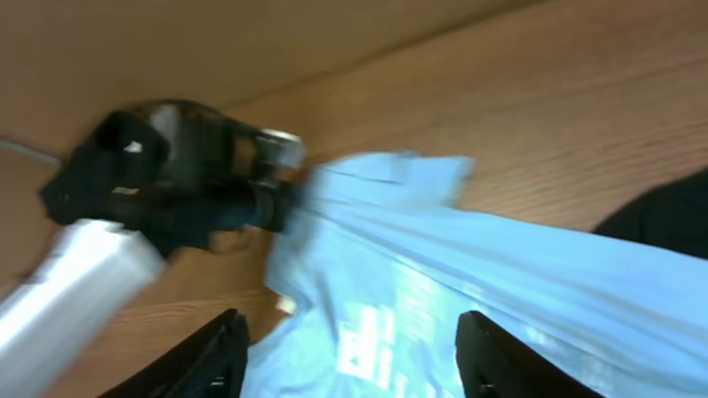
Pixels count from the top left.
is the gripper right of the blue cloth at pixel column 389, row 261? No.
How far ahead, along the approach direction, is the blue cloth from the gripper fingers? That'd be 34.6 cm.
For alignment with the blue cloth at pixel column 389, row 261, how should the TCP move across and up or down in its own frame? Move the gripper 5.2 cm to the right and 21.7 cm down.
